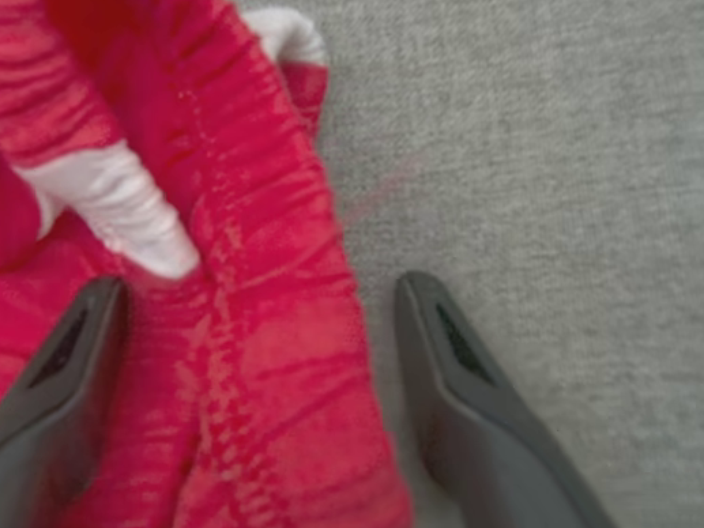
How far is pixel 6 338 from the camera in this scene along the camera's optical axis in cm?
10.1

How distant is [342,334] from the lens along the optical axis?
83 millimetres

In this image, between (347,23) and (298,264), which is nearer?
(298,264)

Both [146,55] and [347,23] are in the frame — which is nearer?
[146,55]

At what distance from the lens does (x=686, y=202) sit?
0.092 metres

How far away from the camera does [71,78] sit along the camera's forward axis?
0.075m

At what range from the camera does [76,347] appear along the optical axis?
0.084 metres

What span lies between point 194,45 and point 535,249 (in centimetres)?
5.2

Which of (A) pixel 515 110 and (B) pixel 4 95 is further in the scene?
(A) pixel 515 110

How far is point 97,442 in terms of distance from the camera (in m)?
0.084

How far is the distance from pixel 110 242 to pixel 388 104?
0.047m

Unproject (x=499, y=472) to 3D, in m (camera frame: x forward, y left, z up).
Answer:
(0.075, -0.015, -0.022)

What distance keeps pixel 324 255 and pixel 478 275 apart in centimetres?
2.3

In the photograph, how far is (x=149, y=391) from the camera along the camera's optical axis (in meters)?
0.092

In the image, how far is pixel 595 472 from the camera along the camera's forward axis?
0.282ft

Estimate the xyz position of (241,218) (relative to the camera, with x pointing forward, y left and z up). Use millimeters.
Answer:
(87, 15, 6)

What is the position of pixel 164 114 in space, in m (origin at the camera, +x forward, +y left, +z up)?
(0.086, 0.025, 0.020)

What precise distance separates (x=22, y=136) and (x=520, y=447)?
0.067 meters

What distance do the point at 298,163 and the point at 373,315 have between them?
2.5cm

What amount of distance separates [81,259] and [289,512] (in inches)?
2.00

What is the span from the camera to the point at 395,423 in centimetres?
9.3
